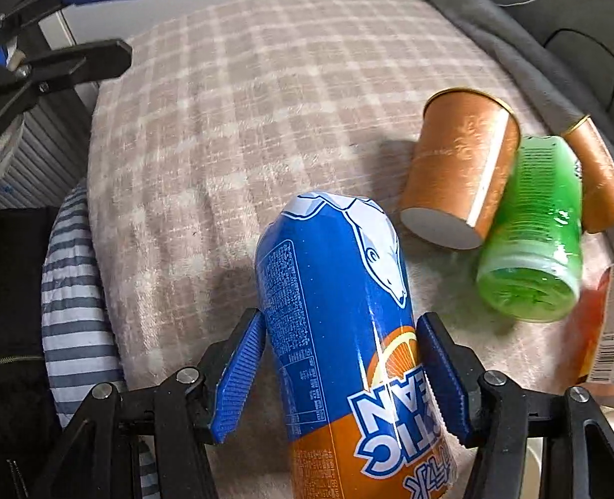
Q: How far off is the spot at pixel (282, 300) from whoever took this picture (centimeters)? Round it. Just the number.
A: 10
Q: Give me the range from the camera to the spot at pixel (220, 432). (in centimeters) Round it. Just the number.
A: 7
Q: Let me know the depth of the spot at pixel (186, 30). (in centimeters) Round it. Just the number.
A: 27
Q: From the camera's point of view, is the spot at pixel (281, 163) more than 9.6 cm away?
A: yes
Q: What distance separates the spot at pixel (161, 395) from the camera (centimeters)? Round it. Just the number.
A: 7
